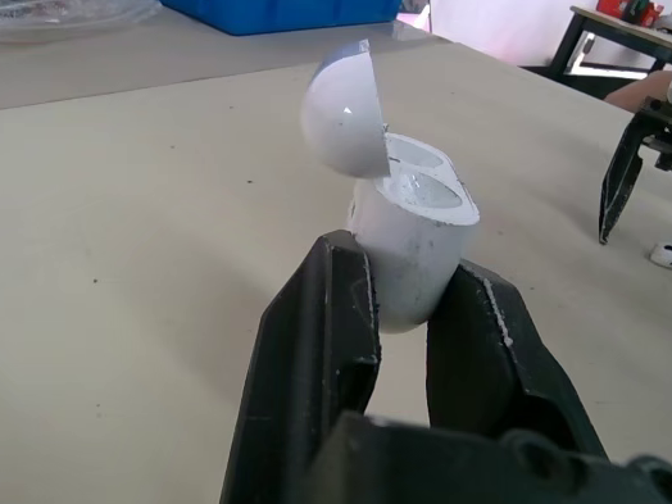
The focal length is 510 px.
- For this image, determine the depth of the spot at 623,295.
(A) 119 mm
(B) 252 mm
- B
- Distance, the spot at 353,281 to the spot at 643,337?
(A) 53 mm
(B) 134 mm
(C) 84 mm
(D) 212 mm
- D
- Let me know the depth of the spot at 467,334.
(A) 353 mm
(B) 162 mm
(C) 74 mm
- C
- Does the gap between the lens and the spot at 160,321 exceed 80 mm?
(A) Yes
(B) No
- A
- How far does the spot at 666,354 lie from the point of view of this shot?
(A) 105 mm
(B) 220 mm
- B
